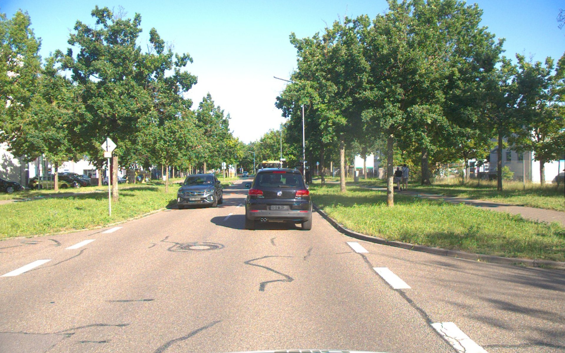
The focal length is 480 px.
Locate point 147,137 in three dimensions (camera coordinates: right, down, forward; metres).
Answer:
(-9.95, -2.43, 33.82)

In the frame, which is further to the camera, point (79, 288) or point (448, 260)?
point (448, 260)

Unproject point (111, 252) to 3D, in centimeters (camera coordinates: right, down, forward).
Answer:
(-361, 154, 979)

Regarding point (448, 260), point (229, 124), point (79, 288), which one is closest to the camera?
point (79, 288)

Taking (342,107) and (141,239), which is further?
(342,107)

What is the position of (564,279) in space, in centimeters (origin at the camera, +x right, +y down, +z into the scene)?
(414, 151, 710)

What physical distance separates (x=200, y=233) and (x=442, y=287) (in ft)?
24.2

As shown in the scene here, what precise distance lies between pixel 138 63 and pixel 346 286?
20.4 meters

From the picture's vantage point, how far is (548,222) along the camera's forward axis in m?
12.6

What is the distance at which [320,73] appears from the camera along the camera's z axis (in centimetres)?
1644

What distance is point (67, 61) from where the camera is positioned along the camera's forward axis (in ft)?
76.6

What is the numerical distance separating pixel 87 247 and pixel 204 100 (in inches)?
1985

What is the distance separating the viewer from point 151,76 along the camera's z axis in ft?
79.9

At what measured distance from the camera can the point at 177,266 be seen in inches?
311

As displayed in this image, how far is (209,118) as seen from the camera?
188 ft

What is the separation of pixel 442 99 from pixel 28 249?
12723mm

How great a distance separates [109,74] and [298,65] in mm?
10126

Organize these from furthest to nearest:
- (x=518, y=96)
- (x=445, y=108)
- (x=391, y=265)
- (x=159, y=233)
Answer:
1. (x=518, y=96)
2. (x=445, y=108)
3. (x=159, y=233)
4. (x=391, y=265)

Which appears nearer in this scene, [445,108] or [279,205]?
[279,205]

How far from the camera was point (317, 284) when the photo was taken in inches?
264

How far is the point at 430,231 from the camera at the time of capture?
1122 centimetres

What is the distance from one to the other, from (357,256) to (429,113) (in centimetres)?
742

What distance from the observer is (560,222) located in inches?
456
